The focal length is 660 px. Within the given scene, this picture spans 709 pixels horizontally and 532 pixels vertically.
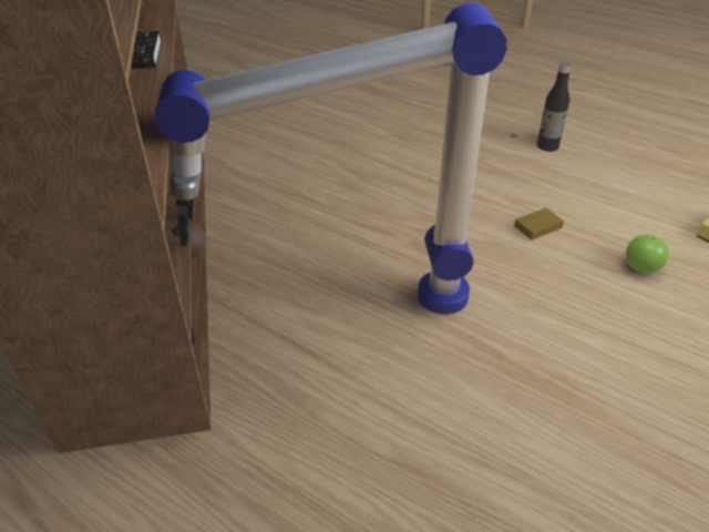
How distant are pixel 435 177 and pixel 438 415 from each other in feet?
2.385

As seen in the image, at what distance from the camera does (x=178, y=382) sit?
39.25 inches

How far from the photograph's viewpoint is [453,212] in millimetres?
1147

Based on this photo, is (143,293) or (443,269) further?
(443,269)

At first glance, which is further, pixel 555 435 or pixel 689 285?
pixel 689 285

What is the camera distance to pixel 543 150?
1752mm

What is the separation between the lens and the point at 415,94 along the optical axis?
2002 millimetres

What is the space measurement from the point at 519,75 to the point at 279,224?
1.050 m

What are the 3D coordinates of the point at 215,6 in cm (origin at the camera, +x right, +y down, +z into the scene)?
(-54.8, -102.4, 258.3)

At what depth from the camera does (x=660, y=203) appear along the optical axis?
1.569 m

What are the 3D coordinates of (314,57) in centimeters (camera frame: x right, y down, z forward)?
(-5.9, -30.6, 96.1)

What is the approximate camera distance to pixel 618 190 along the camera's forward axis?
1612mm

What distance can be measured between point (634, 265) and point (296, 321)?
0.704 meters

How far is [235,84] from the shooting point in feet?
3.131

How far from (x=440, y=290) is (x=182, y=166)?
0.541 m

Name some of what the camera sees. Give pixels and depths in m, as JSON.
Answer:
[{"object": "bottle", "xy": [555, 111], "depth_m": 1.673}, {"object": "box", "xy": [538, 224], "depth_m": 1.471}]

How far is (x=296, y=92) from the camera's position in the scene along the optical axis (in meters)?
0.964

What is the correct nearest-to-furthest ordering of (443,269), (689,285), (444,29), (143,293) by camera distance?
(143,293), (444,29), (443,269), (689,285)
